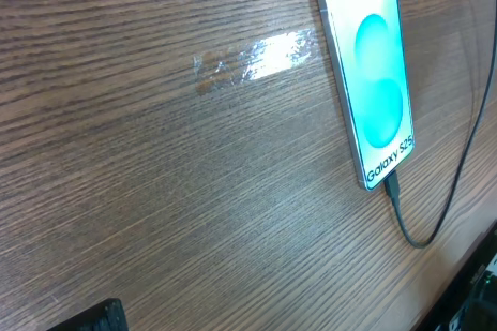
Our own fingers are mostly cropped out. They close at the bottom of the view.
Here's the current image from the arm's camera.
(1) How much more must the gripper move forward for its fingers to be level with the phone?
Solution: 174 millimeters
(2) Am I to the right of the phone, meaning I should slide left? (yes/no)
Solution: No
